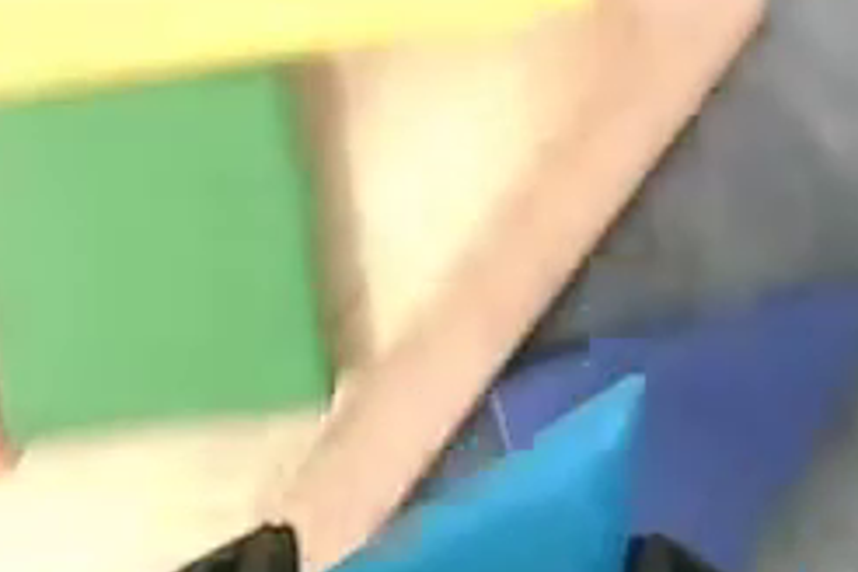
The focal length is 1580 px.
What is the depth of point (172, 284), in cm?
16.7
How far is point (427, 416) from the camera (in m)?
0.174
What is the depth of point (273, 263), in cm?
16.7
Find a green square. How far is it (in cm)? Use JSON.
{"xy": [137, 217], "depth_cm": 16.6}
